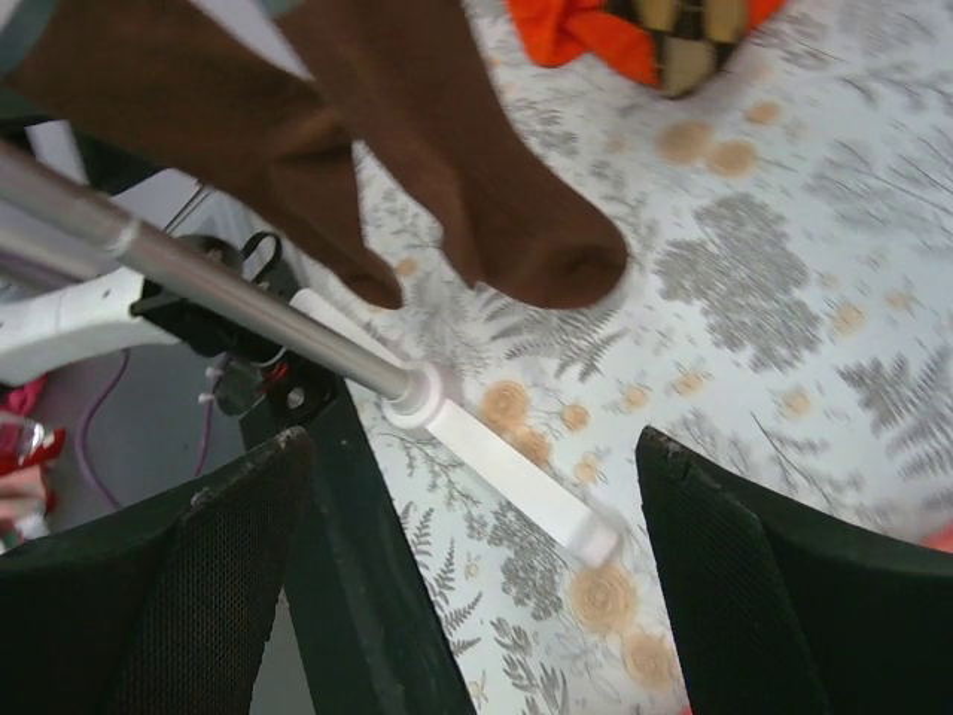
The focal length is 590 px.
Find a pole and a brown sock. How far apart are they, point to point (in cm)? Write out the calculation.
Pole: at (64, 204), depth ~ 23.2 cm
Brown sock: at (146, 75), depth ~ 23.6 cm
Offset in the image plane ~ 6.2 cm
Depth offset = 23.6 - 23.2 = 0.4 cm
Total distance = sqrt(offset in the image plane**2 + depth offset**2) = sqrt(6.2**2 + 0.4**2) = 6.2 cm
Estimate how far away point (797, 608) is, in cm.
7.4
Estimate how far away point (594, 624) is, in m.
0.351
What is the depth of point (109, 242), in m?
0.249
